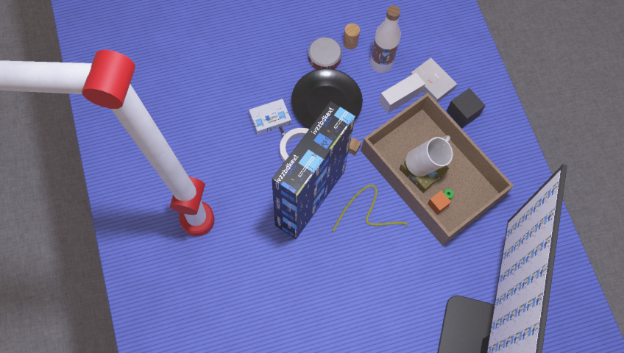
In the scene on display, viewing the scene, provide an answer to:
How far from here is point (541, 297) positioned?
3.860 ft

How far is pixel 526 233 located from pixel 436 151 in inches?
13.62

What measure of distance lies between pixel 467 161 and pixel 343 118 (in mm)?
448

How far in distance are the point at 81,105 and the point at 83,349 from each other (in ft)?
2.942

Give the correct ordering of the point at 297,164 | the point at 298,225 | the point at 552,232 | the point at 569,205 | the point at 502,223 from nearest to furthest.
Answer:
the point at 552,232
the point at 297,164
the point at 298,225
the point at 502,223
the point at 569,205

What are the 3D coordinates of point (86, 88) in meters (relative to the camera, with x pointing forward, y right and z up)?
(1.003, -0.319, 0.124)

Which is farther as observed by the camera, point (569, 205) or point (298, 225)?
point (569, 205)

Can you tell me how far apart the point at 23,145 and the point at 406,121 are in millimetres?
1449

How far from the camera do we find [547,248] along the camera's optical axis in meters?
1.208

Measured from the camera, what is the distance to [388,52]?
171.2 cm

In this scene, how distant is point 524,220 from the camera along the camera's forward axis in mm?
1415

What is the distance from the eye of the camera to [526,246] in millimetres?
1349

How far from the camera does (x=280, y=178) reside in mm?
1365

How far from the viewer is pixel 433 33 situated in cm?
185.1

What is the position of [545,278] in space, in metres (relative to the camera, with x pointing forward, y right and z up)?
(1.180, 0.388, -0.169)

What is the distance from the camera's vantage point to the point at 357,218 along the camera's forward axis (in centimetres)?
166.6

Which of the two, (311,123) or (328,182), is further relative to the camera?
(311,123)
